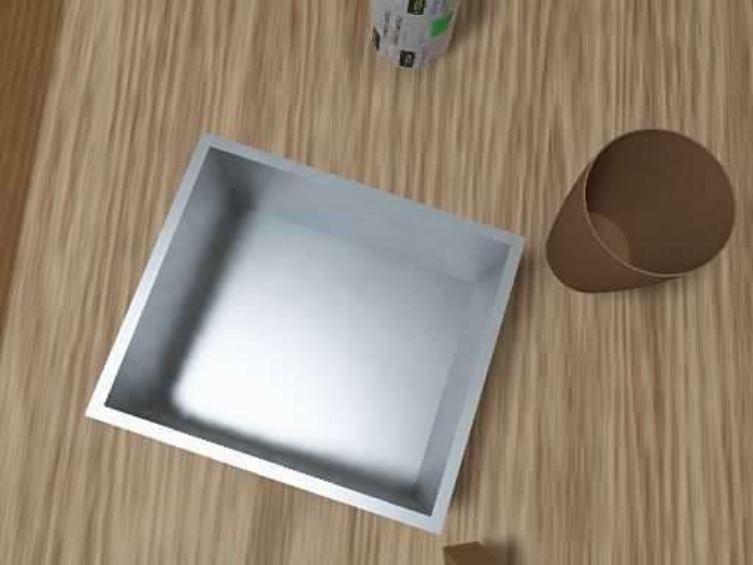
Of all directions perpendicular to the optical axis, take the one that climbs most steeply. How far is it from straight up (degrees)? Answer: 78°.
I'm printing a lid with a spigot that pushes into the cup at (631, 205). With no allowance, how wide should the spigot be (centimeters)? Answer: 9.2 cm.
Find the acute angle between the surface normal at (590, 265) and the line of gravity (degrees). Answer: 85°.
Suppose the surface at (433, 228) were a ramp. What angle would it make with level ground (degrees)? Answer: 90°.
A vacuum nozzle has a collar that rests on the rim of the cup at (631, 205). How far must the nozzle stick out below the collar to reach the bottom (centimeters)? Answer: 12.2 cm.
